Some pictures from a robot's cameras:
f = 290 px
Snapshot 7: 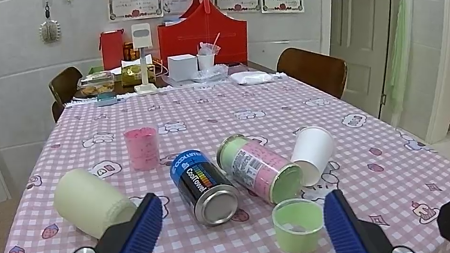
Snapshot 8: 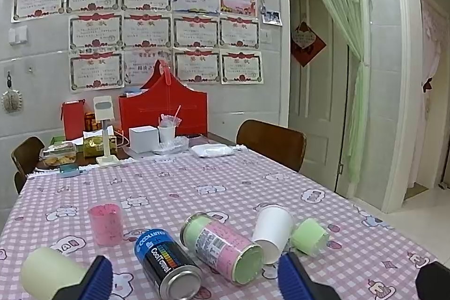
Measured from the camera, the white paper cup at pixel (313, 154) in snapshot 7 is 443 mm away.
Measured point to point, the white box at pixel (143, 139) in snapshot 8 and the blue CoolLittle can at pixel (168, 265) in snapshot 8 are 812 mm apart.
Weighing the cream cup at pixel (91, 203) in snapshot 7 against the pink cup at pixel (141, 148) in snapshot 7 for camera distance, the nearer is the cream cup.
